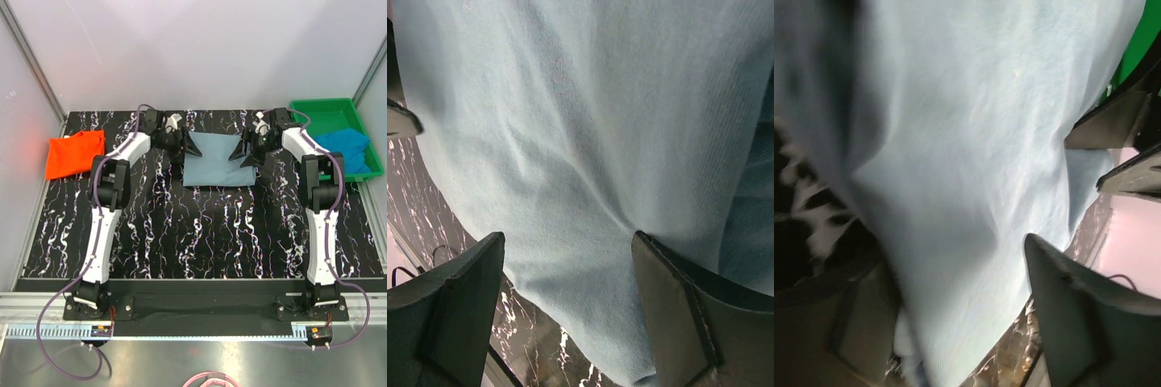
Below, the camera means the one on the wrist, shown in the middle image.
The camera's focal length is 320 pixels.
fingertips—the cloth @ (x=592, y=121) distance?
55 mm.
